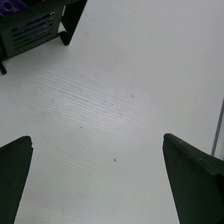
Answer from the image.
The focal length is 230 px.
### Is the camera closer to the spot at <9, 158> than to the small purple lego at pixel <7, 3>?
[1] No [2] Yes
2

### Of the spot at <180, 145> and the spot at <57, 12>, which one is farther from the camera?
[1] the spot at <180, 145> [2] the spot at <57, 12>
2

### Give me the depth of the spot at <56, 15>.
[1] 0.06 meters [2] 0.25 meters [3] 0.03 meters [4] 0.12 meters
2

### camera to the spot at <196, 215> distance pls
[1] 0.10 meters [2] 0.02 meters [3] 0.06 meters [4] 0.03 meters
1

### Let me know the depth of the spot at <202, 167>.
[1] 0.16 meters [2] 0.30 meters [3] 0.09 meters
3

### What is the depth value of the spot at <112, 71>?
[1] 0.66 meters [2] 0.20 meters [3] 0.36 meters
3

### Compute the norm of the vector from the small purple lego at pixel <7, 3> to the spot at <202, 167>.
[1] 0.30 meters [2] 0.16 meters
1

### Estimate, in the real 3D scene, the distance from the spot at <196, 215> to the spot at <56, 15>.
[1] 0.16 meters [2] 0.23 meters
2

